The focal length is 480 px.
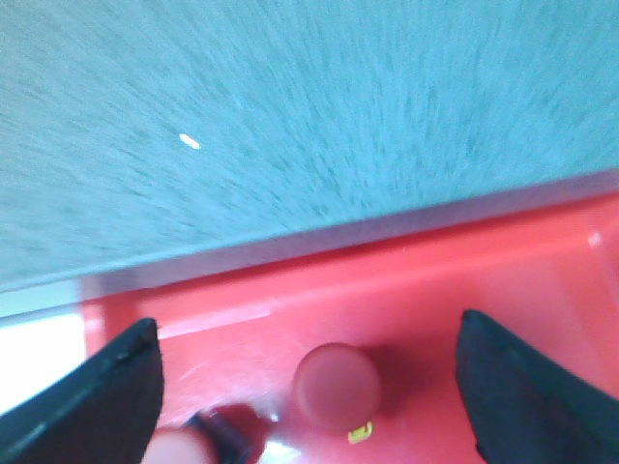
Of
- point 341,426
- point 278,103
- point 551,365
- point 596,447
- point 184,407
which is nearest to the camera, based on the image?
point 596,447

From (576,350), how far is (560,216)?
7.8cm

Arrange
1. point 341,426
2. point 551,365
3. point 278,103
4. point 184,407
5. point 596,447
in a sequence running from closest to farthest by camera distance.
point 596,447 < point 551,365 < point 341,426 < point 278,103 < point 184,407

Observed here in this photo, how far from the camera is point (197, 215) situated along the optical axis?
0.208 m

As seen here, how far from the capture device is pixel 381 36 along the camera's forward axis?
22.8cm

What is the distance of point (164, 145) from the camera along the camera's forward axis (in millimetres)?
218

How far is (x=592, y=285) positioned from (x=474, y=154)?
0.132m

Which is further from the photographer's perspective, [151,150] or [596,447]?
[151,150]

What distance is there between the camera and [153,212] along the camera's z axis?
8.24 inches

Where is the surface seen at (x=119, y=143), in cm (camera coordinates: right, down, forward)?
(-8.5, -3.5, 21.9)

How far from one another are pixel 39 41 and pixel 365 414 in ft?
0.765

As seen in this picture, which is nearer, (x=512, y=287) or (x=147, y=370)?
(x=147, y=370)

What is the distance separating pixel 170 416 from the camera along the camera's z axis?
27.1 cm

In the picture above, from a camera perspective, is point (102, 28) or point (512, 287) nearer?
point (102, 28)

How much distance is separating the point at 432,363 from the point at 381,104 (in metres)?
0.149

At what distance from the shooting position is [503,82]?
21.8cm

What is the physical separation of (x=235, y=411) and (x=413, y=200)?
158 millimetres

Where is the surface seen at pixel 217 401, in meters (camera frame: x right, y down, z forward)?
(-0.051, 0.103, 0.272)

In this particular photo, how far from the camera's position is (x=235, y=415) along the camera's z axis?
269mm

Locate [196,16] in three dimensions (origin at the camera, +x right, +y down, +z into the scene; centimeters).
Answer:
(-5.4, -10.0, 23.6)

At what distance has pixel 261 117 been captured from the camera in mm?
219

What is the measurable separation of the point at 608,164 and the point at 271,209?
0.145 metres

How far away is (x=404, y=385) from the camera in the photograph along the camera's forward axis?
269mm
